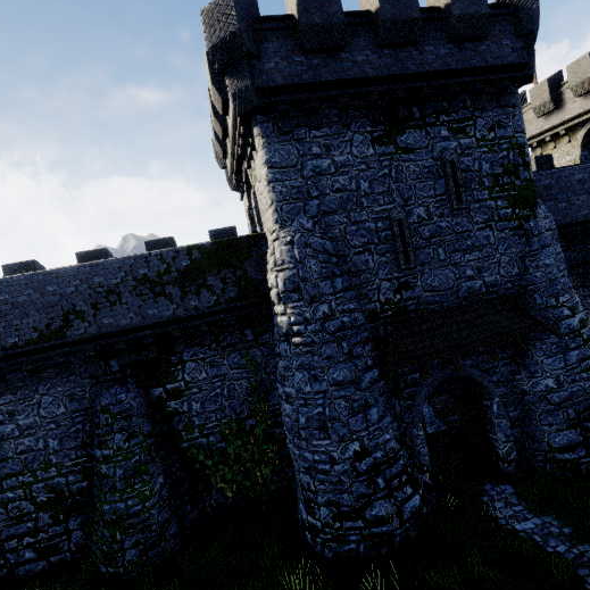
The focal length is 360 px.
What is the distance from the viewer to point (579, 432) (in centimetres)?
1288

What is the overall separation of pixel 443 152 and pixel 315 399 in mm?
9331

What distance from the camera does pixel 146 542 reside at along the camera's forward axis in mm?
12171

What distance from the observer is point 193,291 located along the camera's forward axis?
13.5 metres

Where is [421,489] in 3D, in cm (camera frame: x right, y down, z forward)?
(410, 629, 1206)

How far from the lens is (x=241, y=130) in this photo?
11958 millimetres

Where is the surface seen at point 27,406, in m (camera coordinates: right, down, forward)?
(-9.40, 3.90, 13.11)

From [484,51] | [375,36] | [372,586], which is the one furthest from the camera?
[484,51]

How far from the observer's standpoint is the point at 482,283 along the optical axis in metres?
12.8

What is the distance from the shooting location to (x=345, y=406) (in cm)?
1099

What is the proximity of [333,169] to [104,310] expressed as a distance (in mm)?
9342

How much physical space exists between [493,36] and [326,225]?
8.82m

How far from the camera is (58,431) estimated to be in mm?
13327

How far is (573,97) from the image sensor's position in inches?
797

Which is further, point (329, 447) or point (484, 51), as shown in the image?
point (484, 51)

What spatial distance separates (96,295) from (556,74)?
90.2 ft

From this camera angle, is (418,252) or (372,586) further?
(418,252)

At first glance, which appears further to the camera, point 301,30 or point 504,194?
point 504,194

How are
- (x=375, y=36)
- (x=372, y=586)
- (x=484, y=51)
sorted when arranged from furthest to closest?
(x=484, y=51) → (x=375, y=36) → (x=372, y=586)

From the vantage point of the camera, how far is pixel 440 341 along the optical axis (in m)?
11.8

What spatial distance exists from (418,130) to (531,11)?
5.49m

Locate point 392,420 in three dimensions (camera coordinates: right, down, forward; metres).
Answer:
(3.19, 4.06, 12.03)

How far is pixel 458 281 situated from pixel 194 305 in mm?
9513
